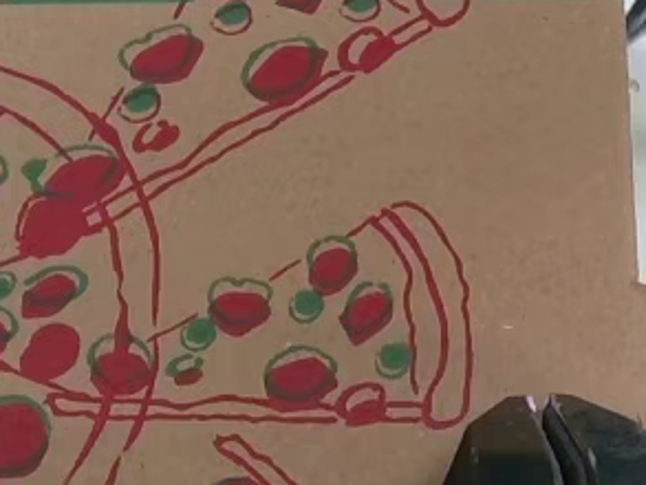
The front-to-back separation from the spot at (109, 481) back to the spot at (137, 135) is 0.029 m.
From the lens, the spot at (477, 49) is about 0.131 m away.
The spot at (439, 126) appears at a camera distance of 0.125 m.
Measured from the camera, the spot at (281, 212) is 0.123 m away.
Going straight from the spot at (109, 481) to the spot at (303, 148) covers 0.052 m.
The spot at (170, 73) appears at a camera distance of 0.142 m.
